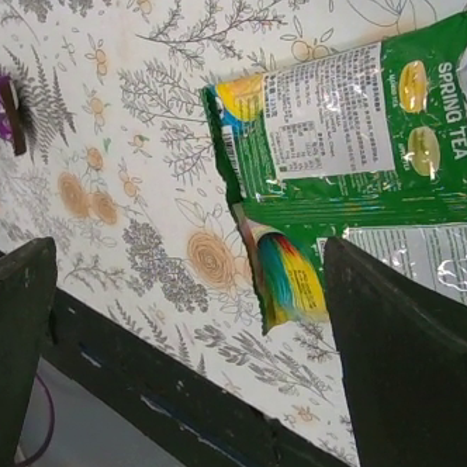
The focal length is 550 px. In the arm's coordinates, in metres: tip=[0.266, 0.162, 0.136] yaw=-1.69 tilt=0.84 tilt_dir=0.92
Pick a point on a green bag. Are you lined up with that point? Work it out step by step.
Green bag: pixel (418, 137)
Where the gripper would land if lowered vertically: (370, 140)
Offset right in the image ≈ 0.017 m
Offset up in the image ≈ 0.007 m
Image right, in the arm's axes = (cos(yaw), sin(yaw)) = (cos(-1.69), sin(-1.69)) = (-0.119, -0.993)
Image up, in the arm's axes = (-sin(yaw), cos(yaw)) = (0.993, -0.119)
Move = offset right × image right + offset up × image up = 0.017 × (-0.119, -0.993) + 0.007 × (0.993, -0.119) = (0.005, -0.018) m
Goal = tip + move = (0.266, 0.162) + (0.005, -0.018) = (0.271, 0.144) m
Length of the move = √(0.005² + (-0.018)²) = 0.019 m
Lined up (within 0.02 m)? 0.019 < 0.02, so yes
